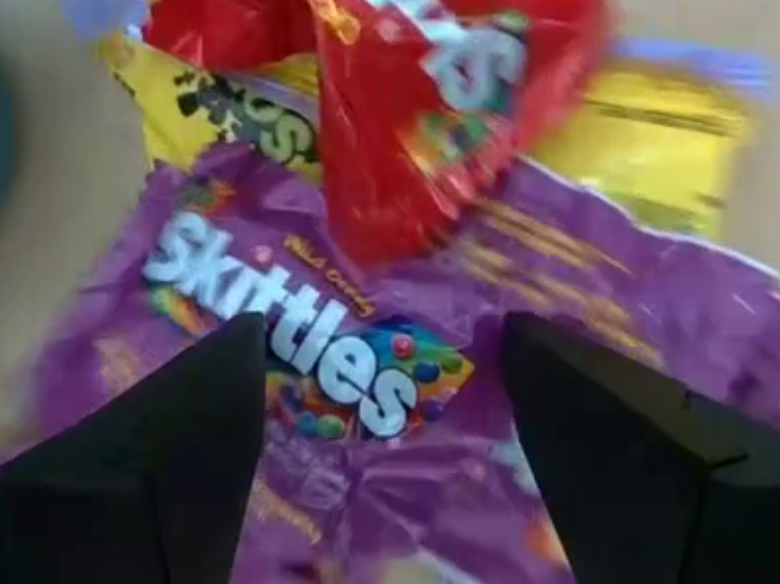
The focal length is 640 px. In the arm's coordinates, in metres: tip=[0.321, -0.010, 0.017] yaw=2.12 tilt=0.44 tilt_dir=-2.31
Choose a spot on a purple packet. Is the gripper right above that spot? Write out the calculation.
Purple packet: at (329, 347)
Spot straight below the gripper: (393, 346)
Error right in the picture ≈ -0.011 m
Error up in the picture ≈ 0.000 m
Picture right, in the arm's axes = (cos(yaw), sin(yaw)) = (cos(2.12), sin(2.12)) = (-0.522, 0.853)
Picture up, in the arm's axes = (-sin(yaw), cos(yaw)) = (-0.853, -0.522)
Move = error right × picture right + error up × picture up = -0.011 × (-0.522, 0.853) + 0.000 × (-0.853, -0.522) = (0.006, -0.009) m
Target = tip + move = (0.321, -0.010) + (0.006, -0.009) = (0.327, -0.019) m
Distance to move = √(0.006² + (-0.009)²) = 0.011 m
Lined up (within 0.02 m)? 0.011 < 0.02, so yes
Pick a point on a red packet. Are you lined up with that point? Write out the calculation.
Red packet: at (389, 52)
Spot straight below the gripper: (393, 346)
Error right in the picture ≈ 0.000 m
Error up in the picture ≈ 0.044 m
Picture right, in the arm's axes = (cos(yaw), sin(yaw)) = (cos(2.12), sin(2.12)) = (-0.522, 0.853)
Picture up, in the arm's axes = (-sin(yaw), cos(yaw)) = (-0.853, -0.522)
Move = error right × picture right + error up × picture up = 0.000 × (-0.522, 0.853) + 0.044 × (-0.853, -0.522) = (-0.038, -0.023) m
Target = tip + move = (0.321, -0.010) + (-0.038, -0.023) = (0.283, -0.033) m
Distance to move = √((-0.038)² + (-0.023)²) = 0.044 m
Lined up (within 0.02 m)? 0.044 ≥ 0.02, so no
